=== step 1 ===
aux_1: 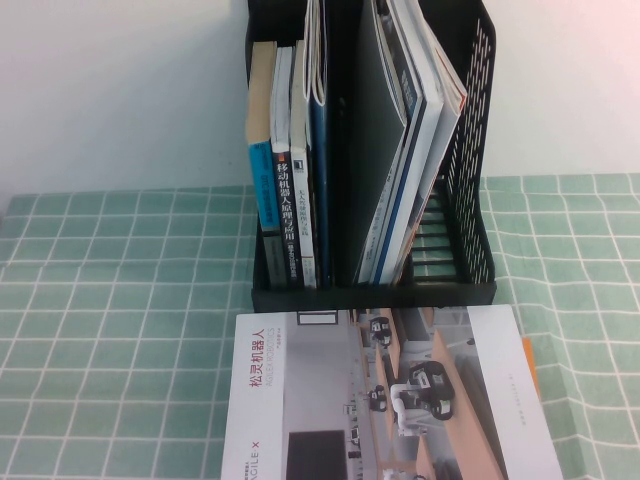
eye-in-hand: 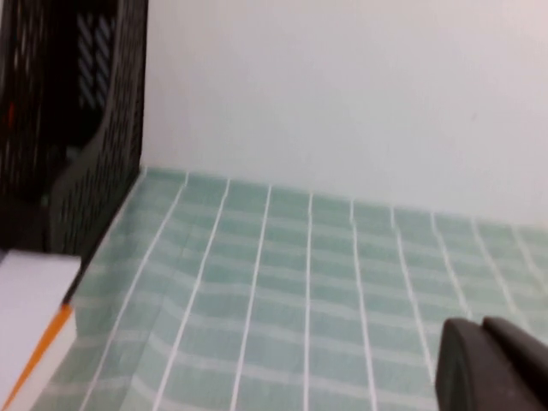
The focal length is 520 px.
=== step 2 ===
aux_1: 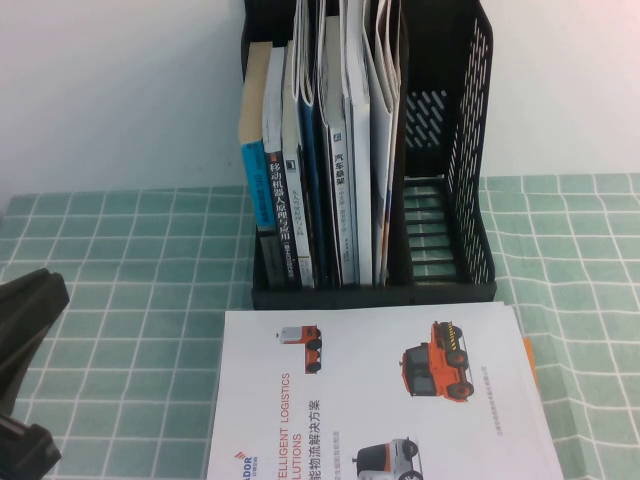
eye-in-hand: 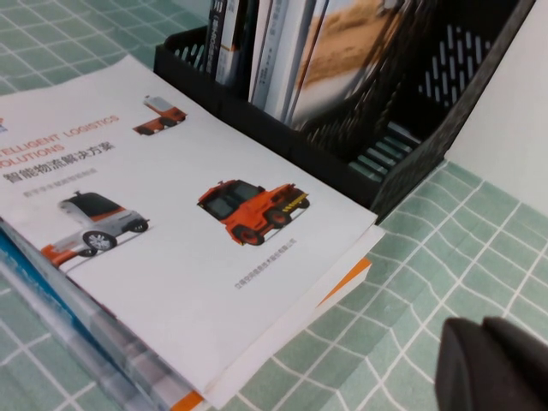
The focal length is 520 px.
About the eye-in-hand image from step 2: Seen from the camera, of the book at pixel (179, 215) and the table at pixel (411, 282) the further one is the table.
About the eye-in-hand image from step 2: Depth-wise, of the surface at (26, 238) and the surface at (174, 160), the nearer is the surface at (26, 238).
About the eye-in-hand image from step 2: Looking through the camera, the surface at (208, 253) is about 14.3 inches away.
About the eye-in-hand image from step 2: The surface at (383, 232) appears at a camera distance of 16.9 inches.
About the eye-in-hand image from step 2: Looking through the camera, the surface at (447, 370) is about 4.2 inches away.
